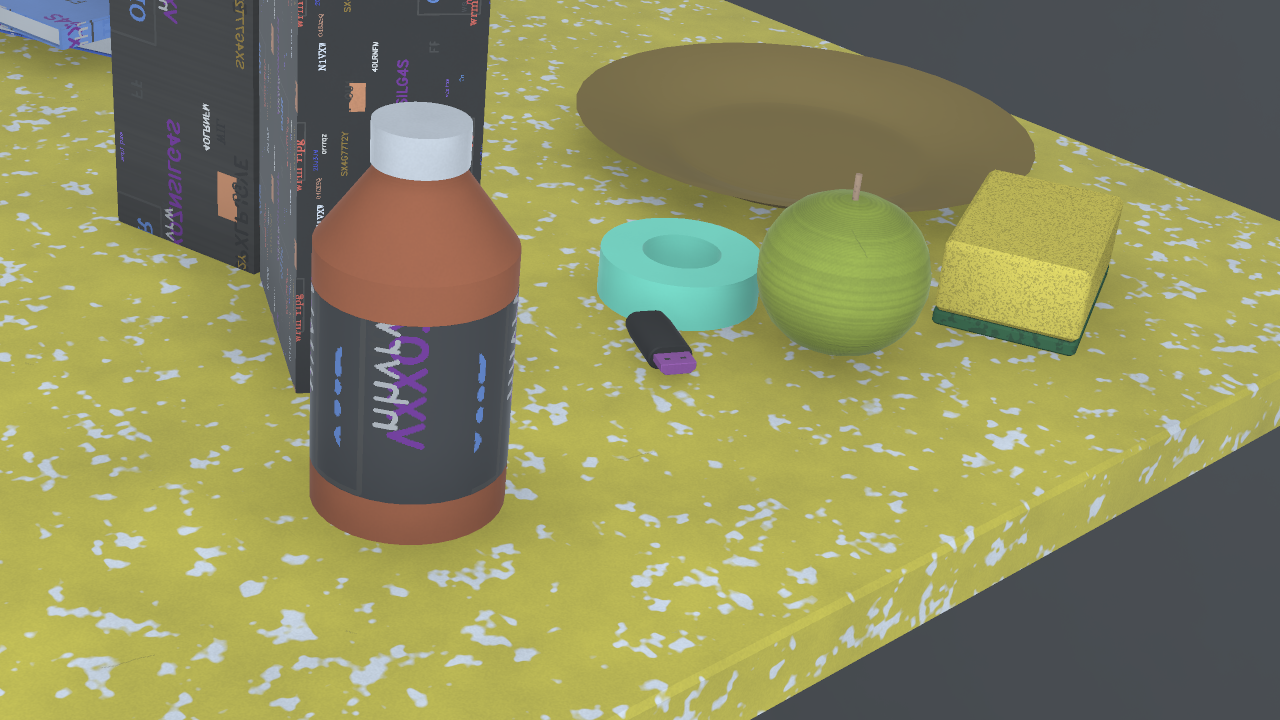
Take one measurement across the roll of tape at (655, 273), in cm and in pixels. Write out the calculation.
Physical size ≈ 6.2 cm
Endpoints: (598, 272), (756, 276)
Size in the image = sqrt((756 - 598)^2 + (276 - 272)^2) = 158 px
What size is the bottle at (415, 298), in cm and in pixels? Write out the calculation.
Physical size ≈ 13.7 cm
Endpoints: (409, 544), (420, 102)
Size in the image = sqrt((420 - 409)^2 + (544 - 102)^2) = 442 px
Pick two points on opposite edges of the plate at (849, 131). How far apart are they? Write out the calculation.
Physical size ≈ 21.7 cm
Endpoints: (577, 109), (1033, 147)
Size in the image = sqrt((1033 - 577)^2 + (147 - 109)^2) = 458 px
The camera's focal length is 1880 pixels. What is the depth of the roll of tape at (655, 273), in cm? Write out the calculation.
Depth = focal length * physical size / size in the image = 1880 * 6.2 / 158 = 73.8 cm
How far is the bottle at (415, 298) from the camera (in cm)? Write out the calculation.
Depth = focal length * physical size / size in the image = 1880 * 13.7 / 442 = 58.3 cm
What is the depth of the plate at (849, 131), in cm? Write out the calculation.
Depth = focal length * physical size / size in the image = 1880 * 21.7 / 458 = 89.1 cm
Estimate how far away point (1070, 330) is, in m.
0.74
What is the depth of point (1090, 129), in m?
1.24
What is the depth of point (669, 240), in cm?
76.9
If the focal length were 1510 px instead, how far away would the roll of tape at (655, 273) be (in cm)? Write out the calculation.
Depth = focal length * physical size / size in the image = 1510 * 6.2 / 158 = 59.3 cm
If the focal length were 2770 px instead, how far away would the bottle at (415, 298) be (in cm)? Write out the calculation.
Depth = focal length * physical size / size in the image = 2770 * 13.7 / 442 = 85.9 cm
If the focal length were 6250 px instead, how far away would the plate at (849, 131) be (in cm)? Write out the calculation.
Depth = focal length * physical size / size in the image = 6250 * 21.7 / 458 = 296.1 cm
